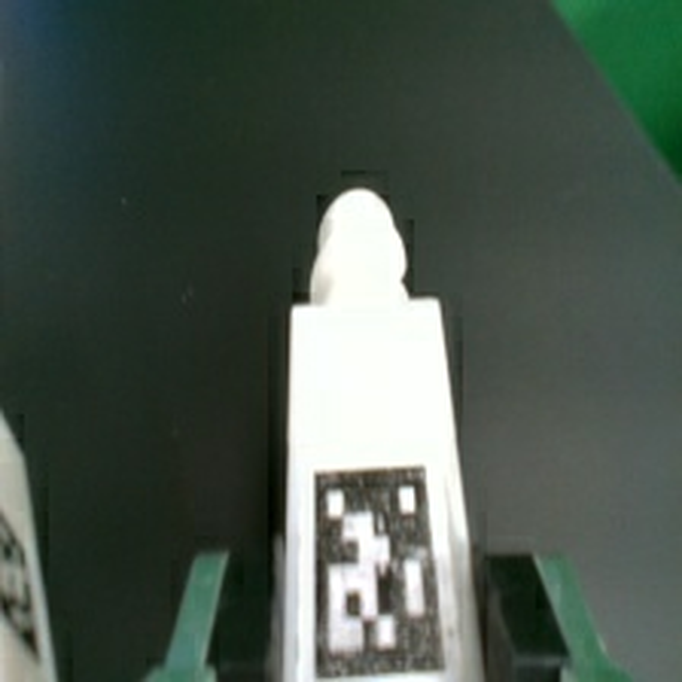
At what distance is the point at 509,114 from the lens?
0.200 m

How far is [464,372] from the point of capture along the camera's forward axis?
152 mm

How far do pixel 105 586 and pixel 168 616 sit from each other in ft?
0.058

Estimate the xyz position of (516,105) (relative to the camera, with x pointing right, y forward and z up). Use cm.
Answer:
(7.1, 20.2, 5.4)

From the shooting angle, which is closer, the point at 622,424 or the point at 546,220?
the point at 622,424

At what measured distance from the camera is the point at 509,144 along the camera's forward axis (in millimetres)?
193

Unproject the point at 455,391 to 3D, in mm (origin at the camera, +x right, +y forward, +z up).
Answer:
(34, 150, -10)

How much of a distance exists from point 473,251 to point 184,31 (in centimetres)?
13.8

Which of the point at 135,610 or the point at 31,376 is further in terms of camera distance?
the point at 31,376

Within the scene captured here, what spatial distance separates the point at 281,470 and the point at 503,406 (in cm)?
6.9

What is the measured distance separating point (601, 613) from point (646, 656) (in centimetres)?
1.2

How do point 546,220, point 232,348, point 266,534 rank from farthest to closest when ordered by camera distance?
point 546,220, point 232,348, point 266,534

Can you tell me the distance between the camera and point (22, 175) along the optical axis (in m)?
0.179

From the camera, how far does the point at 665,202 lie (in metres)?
0.183

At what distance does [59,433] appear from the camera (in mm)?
140

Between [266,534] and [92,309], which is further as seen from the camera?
[92,309]

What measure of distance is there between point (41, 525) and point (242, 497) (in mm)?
53

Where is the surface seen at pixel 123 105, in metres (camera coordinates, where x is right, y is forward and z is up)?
(-0.090, 0.195, 0.052)

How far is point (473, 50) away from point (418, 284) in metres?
0.086

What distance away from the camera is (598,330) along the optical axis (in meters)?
0.160

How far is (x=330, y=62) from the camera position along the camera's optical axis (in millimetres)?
210

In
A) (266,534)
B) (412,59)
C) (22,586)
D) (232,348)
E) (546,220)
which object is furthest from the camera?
(412,59)

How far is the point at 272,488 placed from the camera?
13.6cm
